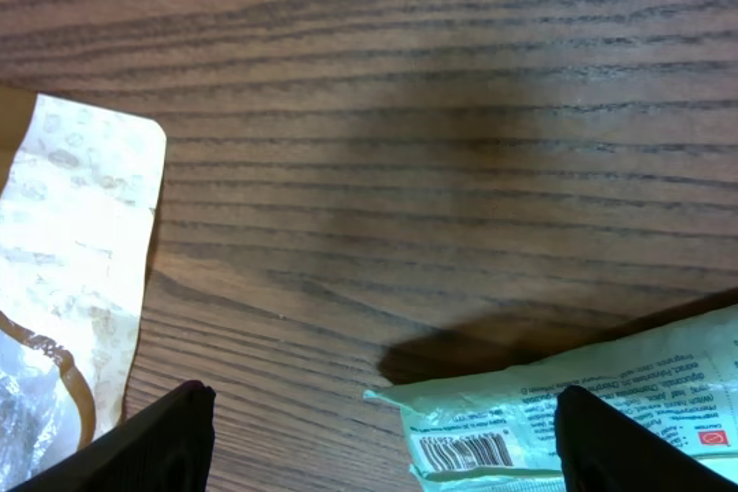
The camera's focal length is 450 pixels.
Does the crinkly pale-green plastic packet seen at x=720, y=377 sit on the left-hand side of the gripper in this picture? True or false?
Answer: false
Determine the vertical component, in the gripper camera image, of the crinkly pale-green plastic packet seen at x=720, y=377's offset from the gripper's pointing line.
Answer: up 0.2 in
